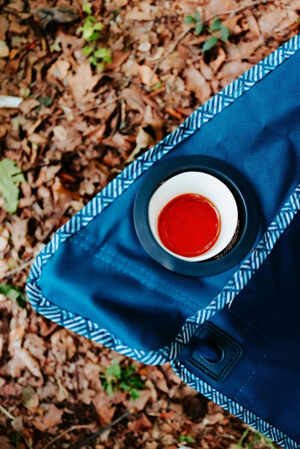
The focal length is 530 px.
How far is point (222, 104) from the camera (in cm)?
49.0
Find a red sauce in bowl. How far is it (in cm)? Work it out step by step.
Location: (189, 225)
Endpoints: (170, 250), (208, 199)
Span in pixels = sqrt((208 - 170)^2 + (250 - 199)^2) = 64 px
Actual span ≈ 5.9 cm
Distance from the camera = focal length * actual span / span in pixels = 530 * 5.9 / 64 = 48.9 cm
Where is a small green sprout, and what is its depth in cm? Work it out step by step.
Location: (91, 39)
Endpoints: (84, 3), (101, 71)
Span in pixels = sqrt((101 - 84)^2 + (71 - 3)^2) = 70 px
Actual span ≈ 9.0 cm
Distance from the camera = focal length * actual span / span in pixels = 530 * 9.0 / 70 = 68.1 cm
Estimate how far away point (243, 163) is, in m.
0.494
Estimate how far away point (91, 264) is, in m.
0.485
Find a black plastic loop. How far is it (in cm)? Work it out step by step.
Location: (242, 206)
Endpoints: (143, 181), (251, 245)
Span in pixels = sqrt((251 - 143)^2 + (245 - 181)^2) = 126 px
Actual span ≈ 11.3 cm
Distance from the camera = focal length * actual span / span in pixels = 530 * 11.3 / 126 = 47.5 cm
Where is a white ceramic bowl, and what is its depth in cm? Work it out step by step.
Location: (206, 191)
Endpoints: (158, 187), (235, 227)
Span in pixels = sqrt((235 - 158)^2 + (227 - 187)^2) = 87 px
Actual span ≈ 7.9 cm
Distance from the camera = focal length * actual span / span in pixels = 530 * 7.9 / 87 = 48.1 cm
